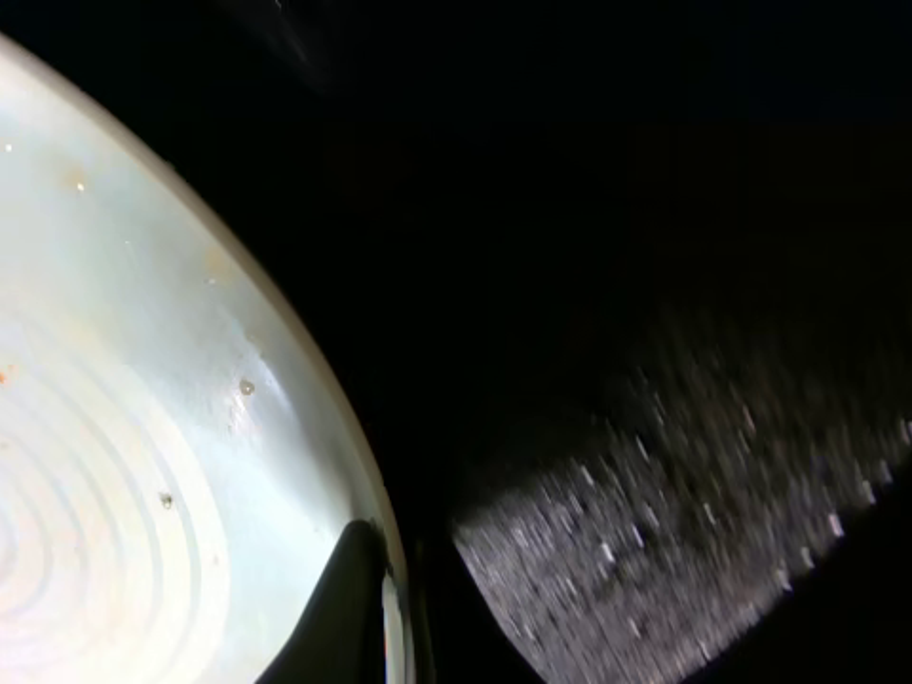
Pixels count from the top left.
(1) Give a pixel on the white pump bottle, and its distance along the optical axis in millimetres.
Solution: I don't see any white pump bottle in this image.
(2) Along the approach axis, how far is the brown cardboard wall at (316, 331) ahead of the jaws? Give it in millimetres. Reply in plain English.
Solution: I don't see the brown cardboard wall anywhere in the frame.
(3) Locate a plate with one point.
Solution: (6, 418)
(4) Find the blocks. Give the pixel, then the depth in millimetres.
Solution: I don't see any blocks in this image.
